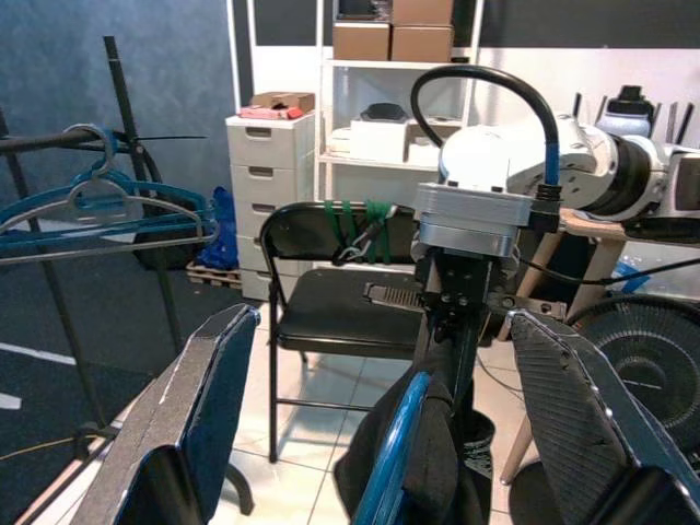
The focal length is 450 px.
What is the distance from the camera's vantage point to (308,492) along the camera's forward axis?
1057mm

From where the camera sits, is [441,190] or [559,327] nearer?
[559,327]

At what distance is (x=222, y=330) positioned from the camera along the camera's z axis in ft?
0.294

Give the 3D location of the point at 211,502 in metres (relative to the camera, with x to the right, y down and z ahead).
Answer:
(-0.024, 0.042, 0.077)

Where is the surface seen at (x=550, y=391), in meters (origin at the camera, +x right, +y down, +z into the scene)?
(0.040, 0.026, 0.089)

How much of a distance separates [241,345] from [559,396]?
2.53 inches

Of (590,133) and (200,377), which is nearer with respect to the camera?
(200,377)

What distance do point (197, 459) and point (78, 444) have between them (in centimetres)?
130.3

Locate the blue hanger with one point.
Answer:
(394,443)

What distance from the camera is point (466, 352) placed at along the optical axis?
0.261 meters

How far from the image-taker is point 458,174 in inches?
11.25

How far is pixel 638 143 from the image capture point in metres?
0.349

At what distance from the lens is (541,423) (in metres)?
0.091

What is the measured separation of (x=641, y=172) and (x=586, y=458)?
33.8 cm

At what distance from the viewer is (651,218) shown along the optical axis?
36.6 cm

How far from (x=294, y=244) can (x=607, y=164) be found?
28.86 inches

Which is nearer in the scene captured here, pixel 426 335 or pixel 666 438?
pixel 666 438

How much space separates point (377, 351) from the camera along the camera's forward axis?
100.4 centimetres
